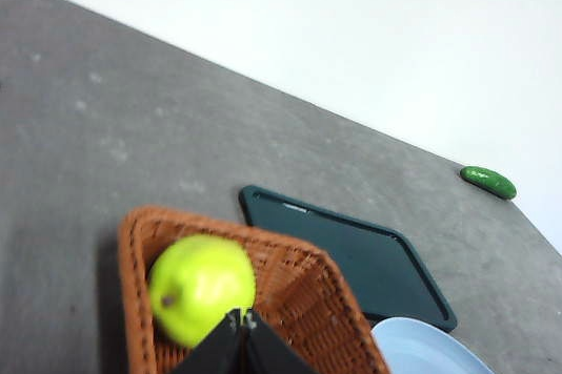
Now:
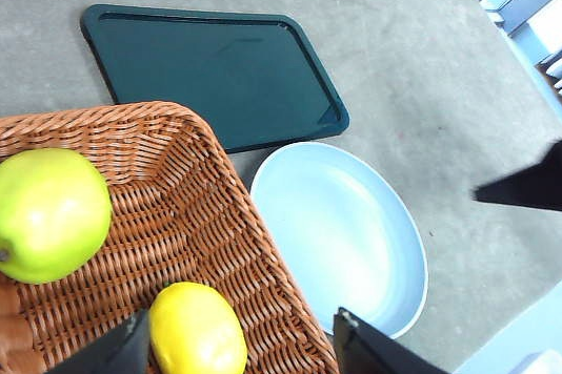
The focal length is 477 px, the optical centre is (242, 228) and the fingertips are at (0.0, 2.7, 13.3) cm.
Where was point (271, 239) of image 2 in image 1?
out of view
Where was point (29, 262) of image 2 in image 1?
[189, 310]
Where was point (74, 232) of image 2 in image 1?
[227, 297]
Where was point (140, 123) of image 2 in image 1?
[282, 251]
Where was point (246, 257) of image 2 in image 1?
out of view
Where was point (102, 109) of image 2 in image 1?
[256, 230]
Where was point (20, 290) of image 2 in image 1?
[164, 353]
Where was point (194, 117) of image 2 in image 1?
[326, 257]
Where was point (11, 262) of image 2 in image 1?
[173, 308]
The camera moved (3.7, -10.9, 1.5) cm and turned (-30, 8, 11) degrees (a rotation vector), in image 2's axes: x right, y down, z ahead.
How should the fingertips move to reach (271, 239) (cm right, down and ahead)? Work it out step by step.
Same point in image 1: out of view, so can't triangulate
Depth by eye ≈ 34.9 cm
Right of the camera = (x - centre x) · depth / focal length = (271 - 242) · 34.9 / 477 = 2.1 cm
Down from the camera = (y - centre y) · depth / focal length = (239 - 228) · 34.9 / 477 = 0.8 cm
From the fingertips = (right, down, depth) - fingertips = (2.1, 0.8, 34.9) - (0.0, 2.7, 13.3) = (2.1, -1.9, 21.6) cm
Would closing now pinch that exact spot? no
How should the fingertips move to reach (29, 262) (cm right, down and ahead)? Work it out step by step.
Same point in image 1: (189, 310)
Lens distortion: small
Corrected for the turn = (189, 310) rotated by (30, -8, -11) degrees = (107, 69)
Shift in y = 69 - 262 = -193 px
Pixels from centre = 69 - 228 = -159 px
Depth = (focal length · move down - pixels from centre · move ahead) / shift = (477 · (-10.9) - (-159) · 1.5) / (-193) = (-5199.3 - (-238.5)) / (-193) = -4960.8 / (-193) = 25.7 cm
Right of the camera = (x - centre x) · depth / focal length = (29 - 242) · 25.7 / 477 = -11.5 cm
Down from the camera = (y - centre y) · depth / focal length = (262 - 228) · 25.7 / 477 = 1.8 cm
From the fingertips = (right, down, depth) - fingertips = (-11.5, 1.8, 25.7) - (0.0, 2.7, 13.3) = (-11.5, -0.9, 12.4) cm
Would closing now pinch that exact spot? no
